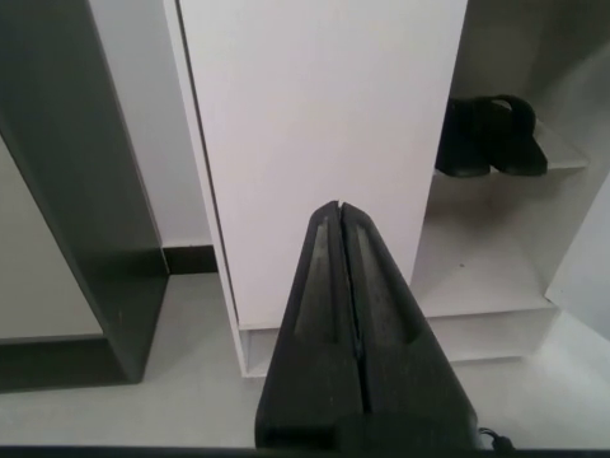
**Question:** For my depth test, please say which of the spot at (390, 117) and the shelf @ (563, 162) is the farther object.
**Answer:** The shelf @ (563, 162)

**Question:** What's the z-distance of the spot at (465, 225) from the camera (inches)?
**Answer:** Approximately 31 inches

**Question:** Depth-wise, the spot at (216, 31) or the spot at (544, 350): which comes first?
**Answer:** The spot at (216, 31)

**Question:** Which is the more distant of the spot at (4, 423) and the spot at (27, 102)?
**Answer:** The spot at (4, 423)

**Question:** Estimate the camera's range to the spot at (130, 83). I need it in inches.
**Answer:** Approximately 26 inches

